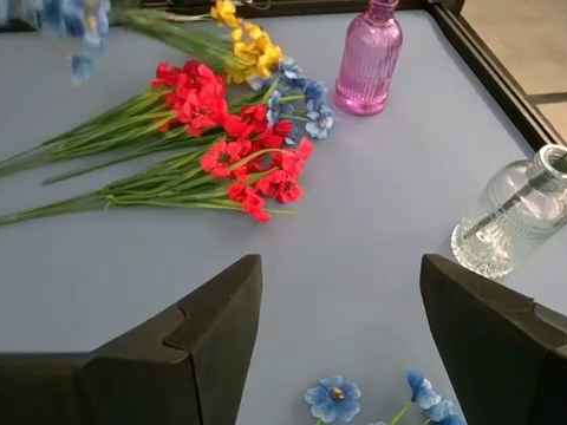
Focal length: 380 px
The z-distance from the camera to the point at <304, 221> is 368 millimetres.
The camera is separated from the point at <52, 360> by 37 millimetres.
Measured point to point, the point at <147, 133> and the point at <506, 367> are 398 millimetres apart.
Looking at the point at <199, 275> and the point at <53, 116>, what sits nearer the lens is the point at <199, 275>.
